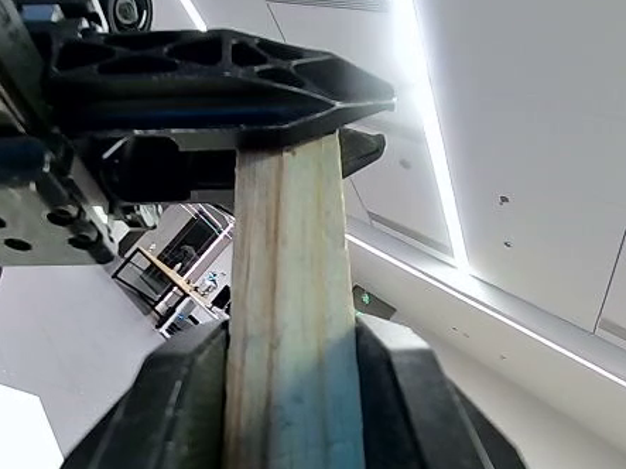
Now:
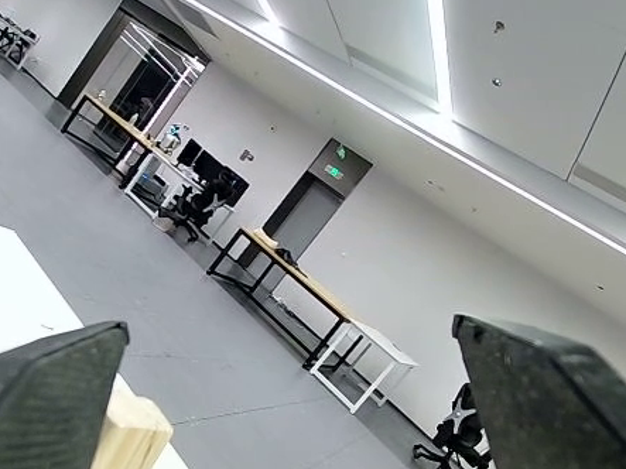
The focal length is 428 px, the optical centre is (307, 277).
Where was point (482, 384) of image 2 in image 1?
on the gripper
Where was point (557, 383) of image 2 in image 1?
on the gripper
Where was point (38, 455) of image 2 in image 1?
on the gripper
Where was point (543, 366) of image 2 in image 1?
on the gripper
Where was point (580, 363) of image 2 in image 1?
on the gripper
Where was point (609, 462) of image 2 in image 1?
on the gripper
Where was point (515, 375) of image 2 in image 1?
on the gripper
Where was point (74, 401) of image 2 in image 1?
on the gripper
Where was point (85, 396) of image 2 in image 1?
on the gripper
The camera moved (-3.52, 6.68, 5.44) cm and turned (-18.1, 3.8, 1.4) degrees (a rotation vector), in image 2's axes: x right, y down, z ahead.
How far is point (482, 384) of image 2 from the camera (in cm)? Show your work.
Same point in image 1: it moves with the camera, so can't triangulate
Depth ≈ 8.6 cm
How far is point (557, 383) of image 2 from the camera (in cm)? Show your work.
Same point in image 1: it moves with the camera, so can't triangulate
Depth ≈ 6.4 cm
